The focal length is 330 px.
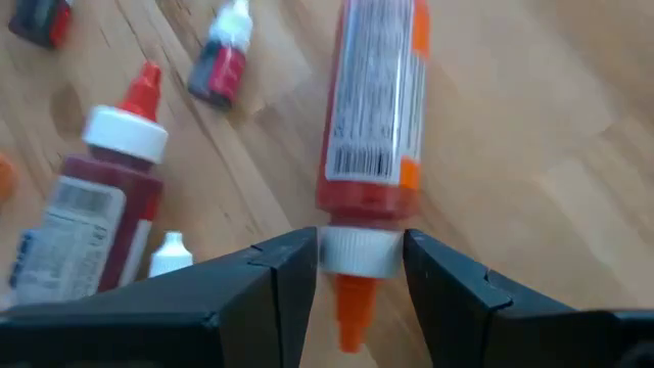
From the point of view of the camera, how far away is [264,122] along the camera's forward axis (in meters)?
0.15

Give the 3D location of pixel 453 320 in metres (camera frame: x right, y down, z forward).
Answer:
(0.026, 0.030, 0.072)

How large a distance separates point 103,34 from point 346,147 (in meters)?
0.15

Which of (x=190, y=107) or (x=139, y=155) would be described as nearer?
(x=139, y=155)

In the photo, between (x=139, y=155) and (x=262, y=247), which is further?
(x=139, y=155)

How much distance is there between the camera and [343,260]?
10.3 cm

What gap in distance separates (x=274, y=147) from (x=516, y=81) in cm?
10.2

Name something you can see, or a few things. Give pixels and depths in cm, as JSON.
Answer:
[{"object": "red bottle", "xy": [373, 102], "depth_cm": 10.4}]

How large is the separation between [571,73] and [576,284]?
8.0cm

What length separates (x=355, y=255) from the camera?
0.10 metres

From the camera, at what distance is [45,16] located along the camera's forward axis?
159 millimetres

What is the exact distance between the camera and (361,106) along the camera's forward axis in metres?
0.10

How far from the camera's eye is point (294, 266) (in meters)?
0.08

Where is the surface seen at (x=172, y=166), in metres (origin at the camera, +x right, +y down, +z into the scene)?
(-0.073, -0.008, 0.149)

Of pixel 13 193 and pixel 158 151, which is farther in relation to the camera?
pixel 13 193

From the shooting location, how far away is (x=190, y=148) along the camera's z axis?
0.489 feet

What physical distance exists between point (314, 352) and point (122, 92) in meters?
0.15

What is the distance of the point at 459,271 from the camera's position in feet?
0.24
